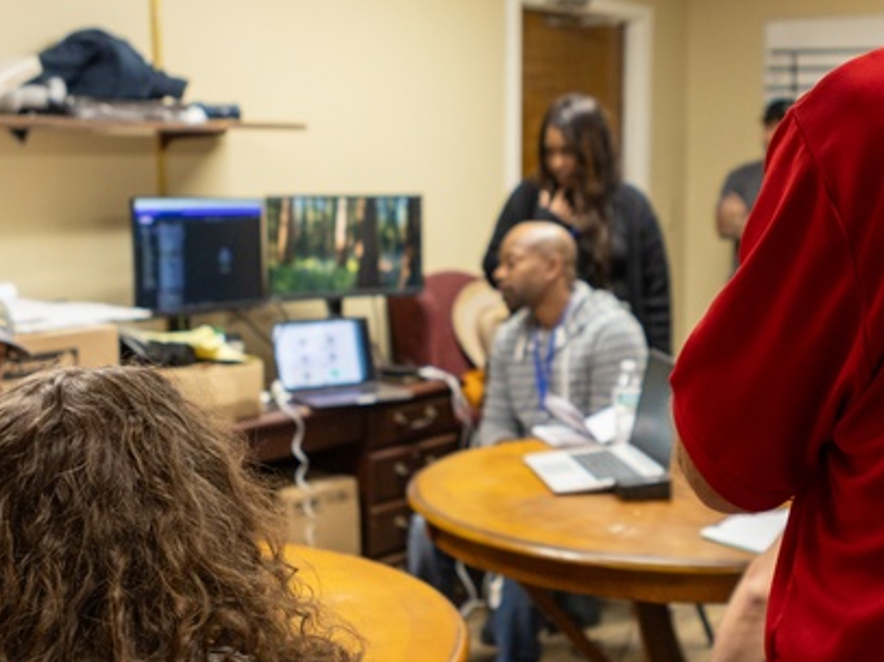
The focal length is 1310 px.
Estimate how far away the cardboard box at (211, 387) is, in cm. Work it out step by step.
Edge pixels: (158, 371), (261, 361)
Actual size ≈ 30.3 cm
Size in the image = √((261 − 158)² + (371 − 361)²) = 103 px
Distance = focal length × actual size / size in the image = 1310 × 30.3 / 103 = 385.4 cm
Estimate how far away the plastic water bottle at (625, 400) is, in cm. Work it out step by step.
Edge pixels: (633, 359), (615, 442)
Actual size ≈ 21.2 cm
Size in the image = √((633 − 615)² + (442 − 359)²) = 85 px
Distance = focal length × actual size / size in the image = 1310 × 21.2 / 85 = 326.7 cm
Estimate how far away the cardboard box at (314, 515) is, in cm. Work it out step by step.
Edge pixels: (282, 515), (360, 515)
Actual size ≈ 24.4 cm
Size in the image = 360 − 282 = 78 px
Distance = focal length × actual size / size in the image = 1310 × 24.4 / 78 = 409.8 cm
